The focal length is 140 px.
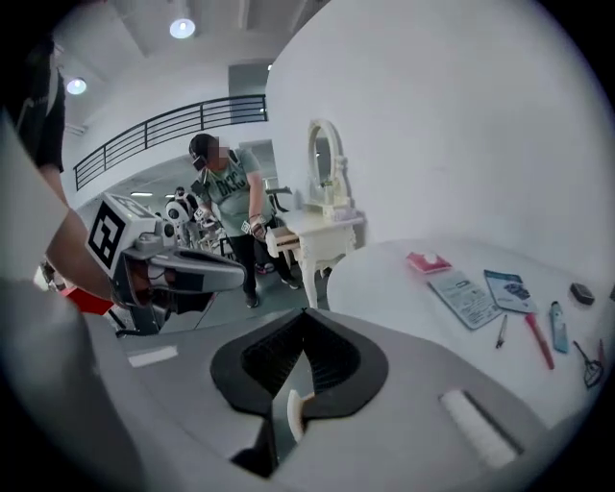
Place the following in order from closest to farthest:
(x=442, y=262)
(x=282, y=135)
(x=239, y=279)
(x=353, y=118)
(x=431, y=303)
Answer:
(x=239, y=279)
(x=431, y=303)
(x=442, y=262)
(x=353, y=118)
(x=282, y=135)

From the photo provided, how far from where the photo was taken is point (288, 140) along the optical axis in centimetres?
182.0

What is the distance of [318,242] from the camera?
863 millimetres

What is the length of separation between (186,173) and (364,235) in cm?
438.5

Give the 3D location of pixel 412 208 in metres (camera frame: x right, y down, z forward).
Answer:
(0.492, -0.163, 0.588)

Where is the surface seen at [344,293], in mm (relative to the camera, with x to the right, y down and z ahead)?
(77, 108, 292)

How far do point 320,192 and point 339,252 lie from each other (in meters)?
0.67

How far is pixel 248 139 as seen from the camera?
2895 mm

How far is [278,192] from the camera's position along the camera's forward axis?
71.12 inches

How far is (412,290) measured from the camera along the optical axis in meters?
0.25

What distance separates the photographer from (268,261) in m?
1.96

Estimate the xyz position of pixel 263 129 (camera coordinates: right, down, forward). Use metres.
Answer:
(-1.060, -2.715, 2.881)

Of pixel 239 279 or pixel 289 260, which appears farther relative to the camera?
pixel 289 260

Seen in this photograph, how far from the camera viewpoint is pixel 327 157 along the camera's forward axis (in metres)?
1.16

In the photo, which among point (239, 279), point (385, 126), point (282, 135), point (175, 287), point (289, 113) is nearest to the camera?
point (175, 287)

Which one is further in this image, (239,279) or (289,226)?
(289,226)

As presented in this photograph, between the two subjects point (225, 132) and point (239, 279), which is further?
point (225, 132)

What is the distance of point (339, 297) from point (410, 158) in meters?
0.67

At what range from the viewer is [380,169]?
700mm

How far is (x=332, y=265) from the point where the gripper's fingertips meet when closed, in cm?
116.5

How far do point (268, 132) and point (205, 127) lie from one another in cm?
165.2

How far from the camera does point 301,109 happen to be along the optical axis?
4.118ft

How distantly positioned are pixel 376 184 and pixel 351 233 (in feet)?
1.09

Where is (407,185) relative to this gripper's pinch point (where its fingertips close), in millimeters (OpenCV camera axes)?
(474, -319, 471)

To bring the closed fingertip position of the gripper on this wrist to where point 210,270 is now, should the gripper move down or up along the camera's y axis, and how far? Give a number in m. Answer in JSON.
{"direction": "up", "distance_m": 0.025}

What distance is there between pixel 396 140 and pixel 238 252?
1397 millimetres

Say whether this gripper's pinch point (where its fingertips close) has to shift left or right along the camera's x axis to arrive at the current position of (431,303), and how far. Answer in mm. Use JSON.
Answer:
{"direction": "right", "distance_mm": 237}
